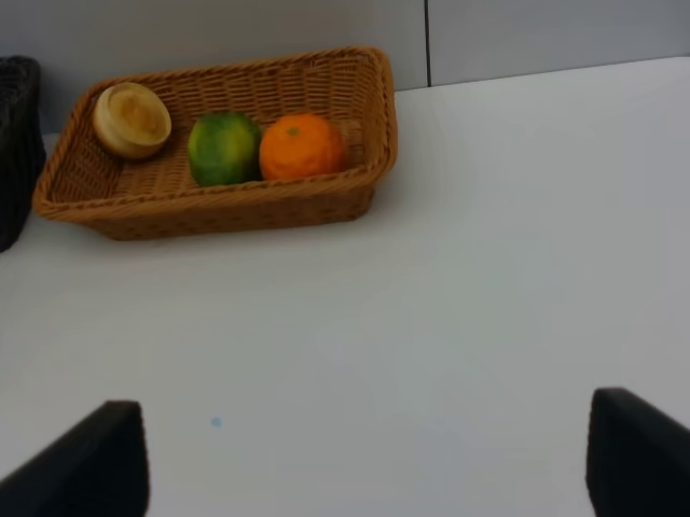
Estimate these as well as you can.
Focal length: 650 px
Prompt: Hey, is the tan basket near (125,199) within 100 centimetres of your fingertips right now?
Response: Yes

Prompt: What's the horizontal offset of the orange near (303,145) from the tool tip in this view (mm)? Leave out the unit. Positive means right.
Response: -35

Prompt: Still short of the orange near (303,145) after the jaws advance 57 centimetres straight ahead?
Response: No

